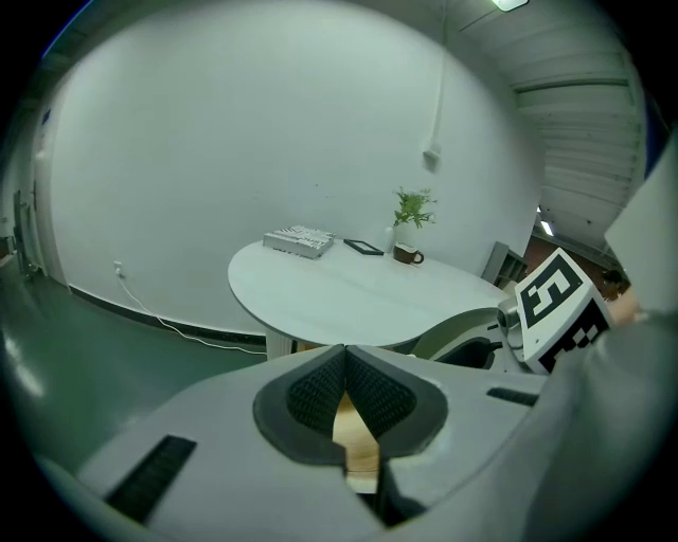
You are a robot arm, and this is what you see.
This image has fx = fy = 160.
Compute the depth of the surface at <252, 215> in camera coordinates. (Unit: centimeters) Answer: 62.2 cm
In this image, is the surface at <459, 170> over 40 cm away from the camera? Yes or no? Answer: yes
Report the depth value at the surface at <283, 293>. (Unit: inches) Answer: 10.2 in
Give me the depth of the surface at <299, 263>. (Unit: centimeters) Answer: 38.8 cm
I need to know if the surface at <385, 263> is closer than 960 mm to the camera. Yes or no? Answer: yes
